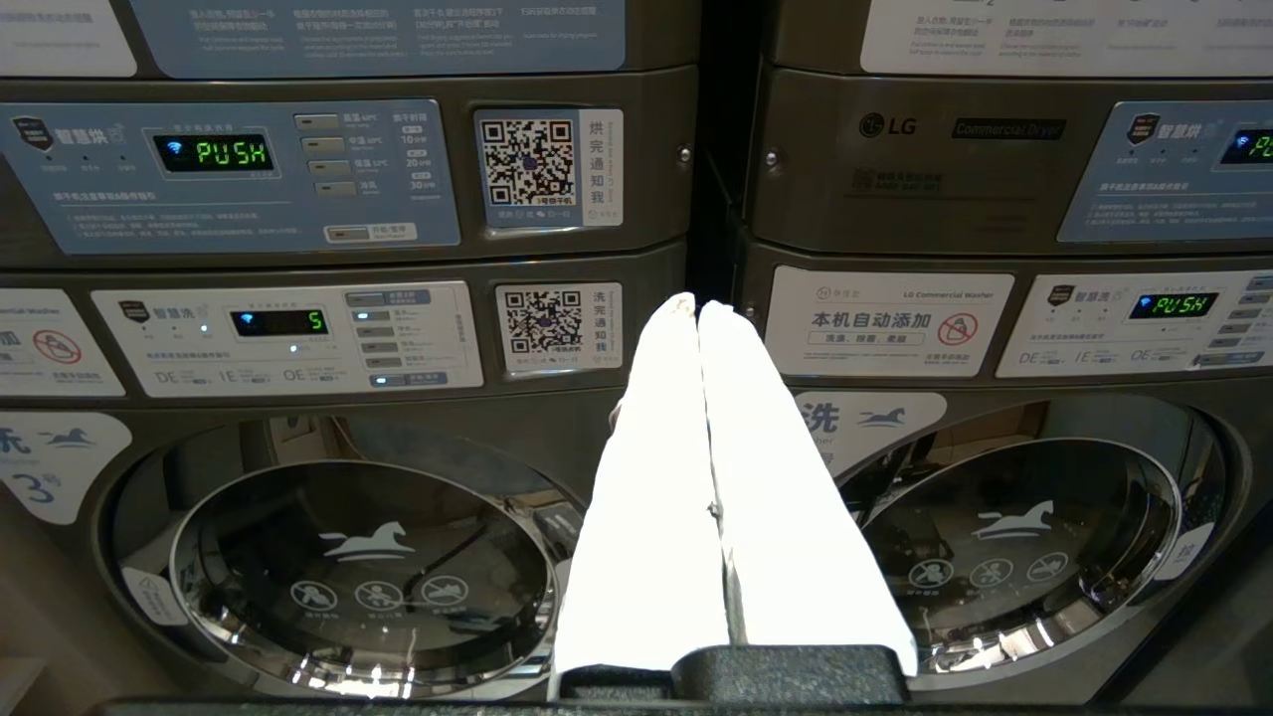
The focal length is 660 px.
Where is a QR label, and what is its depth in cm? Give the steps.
Pixel: (559, 319)
Edge pixels: (501, 331), (620, 327)
Size in the image = √((620 - 501)² + (331 - 327)²) = 119 px
Physical size ≈ 10.0 cm
Distance = focal length · physical size / size in the image = 660 · 10.0 / 119 = 55.5 cm
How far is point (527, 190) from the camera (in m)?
0.473
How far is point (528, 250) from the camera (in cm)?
49.9
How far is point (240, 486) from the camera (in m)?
0.653
